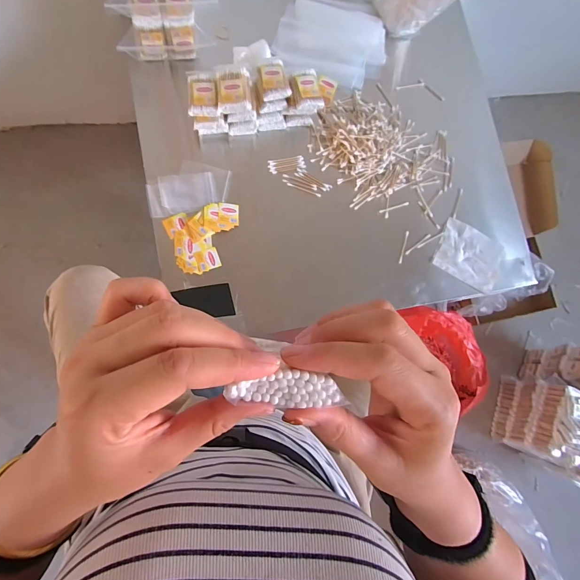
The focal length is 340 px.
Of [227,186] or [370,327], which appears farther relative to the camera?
[227,186]

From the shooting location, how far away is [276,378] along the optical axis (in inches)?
6.38

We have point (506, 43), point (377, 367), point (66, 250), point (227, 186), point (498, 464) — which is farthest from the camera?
point (506, 43)

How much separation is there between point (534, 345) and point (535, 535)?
58.4cm

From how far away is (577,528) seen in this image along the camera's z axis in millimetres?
1071

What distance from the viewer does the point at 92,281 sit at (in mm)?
553

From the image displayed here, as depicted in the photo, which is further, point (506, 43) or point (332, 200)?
point (506, 43)

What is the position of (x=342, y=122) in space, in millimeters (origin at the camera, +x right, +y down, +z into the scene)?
(103, -337, 710)

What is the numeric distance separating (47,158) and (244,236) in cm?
89.9

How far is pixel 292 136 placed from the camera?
71.5cm

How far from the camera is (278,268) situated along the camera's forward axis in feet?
2.14

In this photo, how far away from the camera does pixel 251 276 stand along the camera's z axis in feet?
2.10

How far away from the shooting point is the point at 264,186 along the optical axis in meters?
0.68

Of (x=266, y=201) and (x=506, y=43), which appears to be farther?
(x=506, y=43)

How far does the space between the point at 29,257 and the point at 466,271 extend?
1177 mm

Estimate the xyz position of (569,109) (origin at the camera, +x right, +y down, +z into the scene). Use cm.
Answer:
(112.1, -72.5, 149.5)

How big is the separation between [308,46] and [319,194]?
0.32m

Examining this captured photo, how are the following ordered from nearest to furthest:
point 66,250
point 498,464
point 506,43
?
point 66,250, point 498,464, point 506,43

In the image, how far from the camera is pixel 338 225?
2.285 feet

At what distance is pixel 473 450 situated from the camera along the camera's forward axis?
104.0 centimetres

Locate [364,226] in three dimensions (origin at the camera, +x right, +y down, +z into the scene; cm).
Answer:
(14.9, -12.9, 71.1)

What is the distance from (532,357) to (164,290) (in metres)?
1.34

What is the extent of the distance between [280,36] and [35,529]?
0.87 meters
